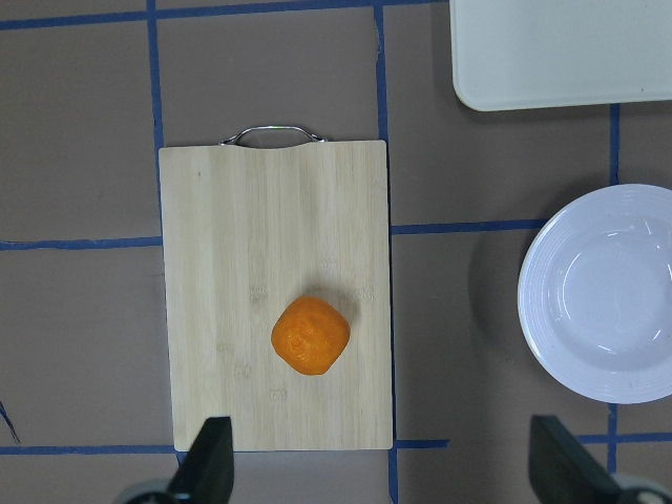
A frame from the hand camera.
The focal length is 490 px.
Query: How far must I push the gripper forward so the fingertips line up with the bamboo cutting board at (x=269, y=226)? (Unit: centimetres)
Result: roughly 36.8 cm
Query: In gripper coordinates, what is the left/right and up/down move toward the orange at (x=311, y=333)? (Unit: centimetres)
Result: 3.9 cm left, 5.0 cm down
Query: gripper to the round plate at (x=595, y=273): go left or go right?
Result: right
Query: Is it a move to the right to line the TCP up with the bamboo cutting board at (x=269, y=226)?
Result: nope
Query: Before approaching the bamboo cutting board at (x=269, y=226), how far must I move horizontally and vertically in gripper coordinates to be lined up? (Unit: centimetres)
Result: 8.7 cm left, 4.8 cm up
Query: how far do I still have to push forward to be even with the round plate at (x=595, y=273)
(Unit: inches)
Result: roughly 14.0 in
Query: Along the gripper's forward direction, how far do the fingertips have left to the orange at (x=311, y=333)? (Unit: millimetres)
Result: roughly 299 mm
